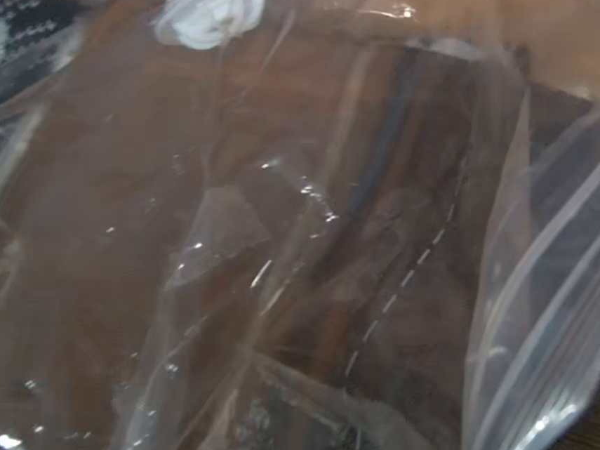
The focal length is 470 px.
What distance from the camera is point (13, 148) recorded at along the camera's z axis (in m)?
0.317

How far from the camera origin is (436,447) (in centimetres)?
20.1

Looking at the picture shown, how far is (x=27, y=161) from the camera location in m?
0.316

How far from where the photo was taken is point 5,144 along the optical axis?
1.041 ft

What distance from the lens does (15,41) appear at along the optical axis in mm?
334
